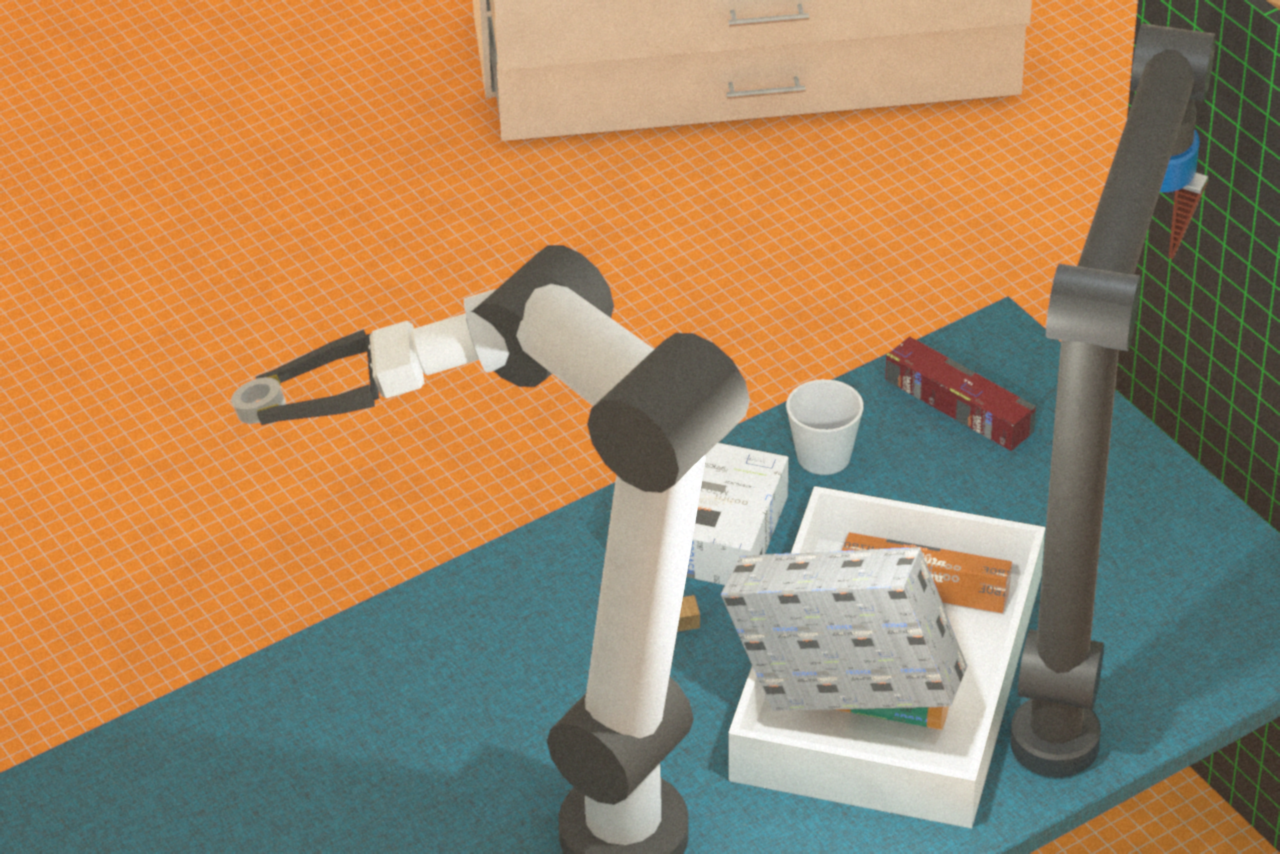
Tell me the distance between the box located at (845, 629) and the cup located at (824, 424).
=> 0.52 meters
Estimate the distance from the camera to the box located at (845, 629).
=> 3.73 meters
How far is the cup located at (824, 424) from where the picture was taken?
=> 4.20 meters
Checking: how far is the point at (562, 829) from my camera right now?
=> 3.74 meters
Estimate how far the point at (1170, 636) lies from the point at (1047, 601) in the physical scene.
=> 0.33 meters
